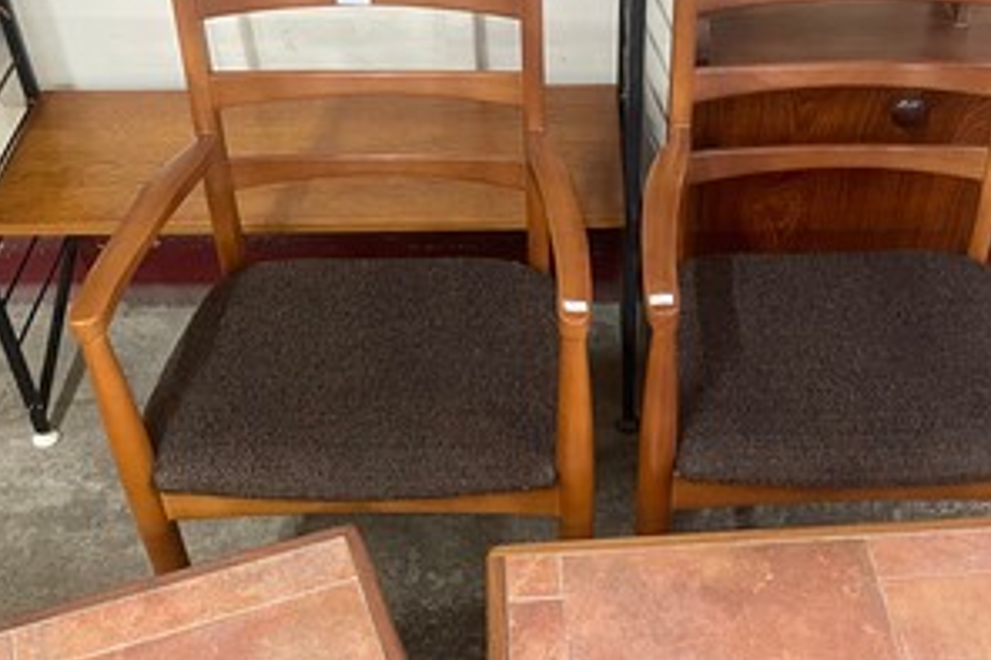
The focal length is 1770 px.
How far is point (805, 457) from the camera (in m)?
2.028
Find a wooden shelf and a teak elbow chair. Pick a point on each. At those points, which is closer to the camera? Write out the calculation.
Wooden shelf: pixel (152, 125), depth: about 265.1 cm
Teak elbow chair: pixel (359, 326), depth: about 216.7 cm
Compare the depths: 216.7 < 265.1
Closer: teak elbow chair
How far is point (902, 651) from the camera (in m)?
1.828
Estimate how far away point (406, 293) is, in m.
2.219
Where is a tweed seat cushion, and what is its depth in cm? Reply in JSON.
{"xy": [363, 383], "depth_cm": 209.5}
